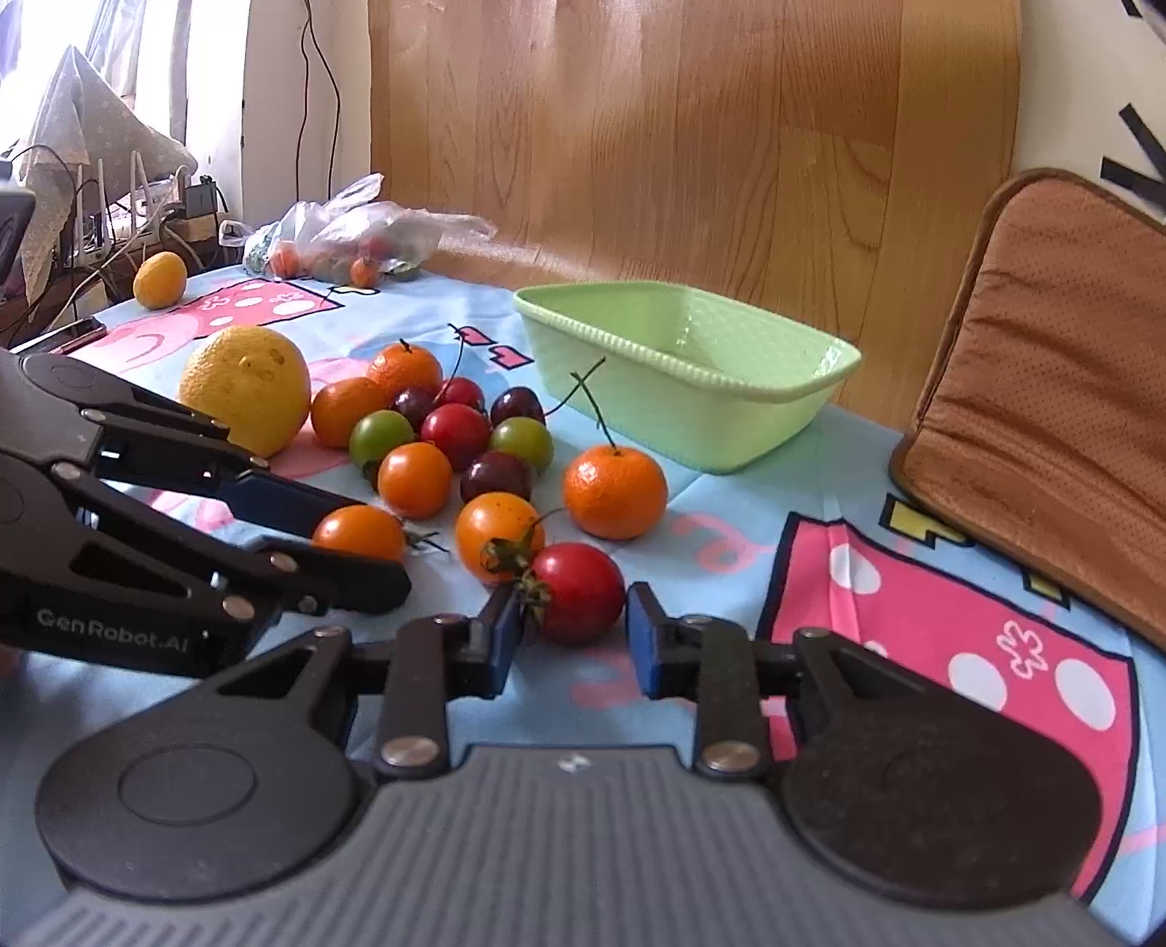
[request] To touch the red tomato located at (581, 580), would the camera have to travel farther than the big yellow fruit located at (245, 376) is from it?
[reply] No
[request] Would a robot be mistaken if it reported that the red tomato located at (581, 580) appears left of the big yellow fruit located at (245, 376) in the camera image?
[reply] Yes
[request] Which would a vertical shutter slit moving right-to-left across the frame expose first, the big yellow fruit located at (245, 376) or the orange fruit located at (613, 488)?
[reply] The orange fruit
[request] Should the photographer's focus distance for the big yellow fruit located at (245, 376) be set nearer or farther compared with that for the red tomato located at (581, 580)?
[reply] Farther
